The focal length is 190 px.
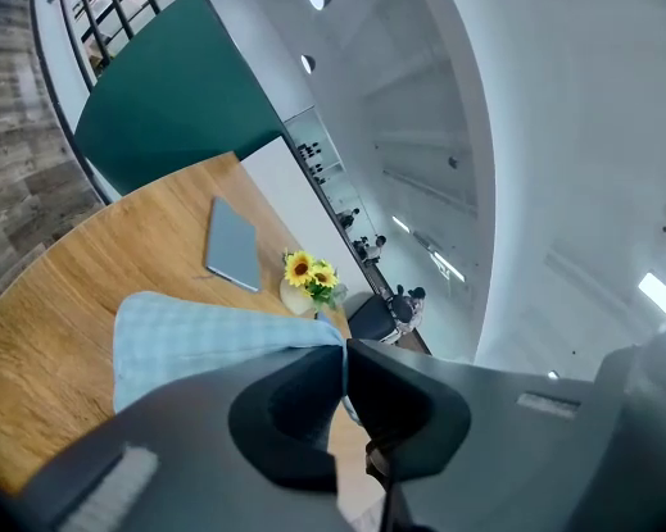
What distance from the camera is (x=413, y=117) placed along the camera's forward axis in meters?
2.983

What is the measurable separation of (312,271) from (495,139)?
1.568m

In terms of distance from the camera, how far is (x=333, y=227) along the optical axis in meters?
0.956

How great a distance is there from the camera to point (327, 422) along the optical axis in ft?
0.295

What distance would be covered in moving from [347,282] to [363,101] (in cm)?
537.0

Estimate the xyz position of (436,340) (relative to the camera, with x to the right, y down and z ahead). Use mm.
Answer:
(2594, 1951, 4428)

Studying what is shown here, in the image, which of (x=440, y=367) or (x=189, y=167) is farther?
(x=189, y=167)

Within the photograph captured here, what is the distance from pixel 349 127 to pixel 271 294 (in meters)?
5.659

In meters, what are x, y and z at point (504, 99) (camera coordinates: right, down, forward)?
(1.177, -1.118, 0.734)

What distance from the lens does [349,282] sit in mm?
1216

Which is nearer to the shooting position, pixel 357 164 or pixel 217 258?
pixel 217 258

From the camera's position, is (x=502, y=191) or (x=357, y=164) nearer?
(x=502, y=191)

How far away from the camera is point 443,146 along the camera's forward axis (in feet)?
9.144

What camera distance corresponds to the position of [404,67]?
224.2 centimetres

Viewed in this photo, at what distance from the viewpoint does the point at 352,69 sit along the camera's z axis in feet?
10.352

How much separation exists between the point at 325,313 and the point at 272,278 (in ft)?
1.153

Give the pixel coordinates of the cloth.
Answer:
(212, 335)

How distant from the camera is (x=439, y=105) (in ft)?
7.441
